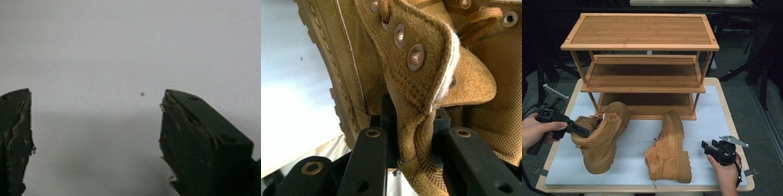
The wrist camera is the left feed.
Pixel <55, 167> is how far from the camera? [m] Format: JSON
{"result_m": 0.123}
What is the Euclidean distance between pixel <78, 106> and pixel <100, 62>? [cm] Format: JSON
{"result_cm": 2.6}
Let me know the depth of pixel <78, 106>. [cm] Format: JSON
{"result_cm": 13.9}
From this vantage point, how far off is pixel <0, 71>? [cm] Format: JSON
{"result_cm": 15.3}
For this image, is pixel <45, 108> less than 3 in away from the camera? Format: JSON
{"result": false}
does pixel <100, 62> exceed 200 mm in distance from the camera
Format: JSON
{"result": false}
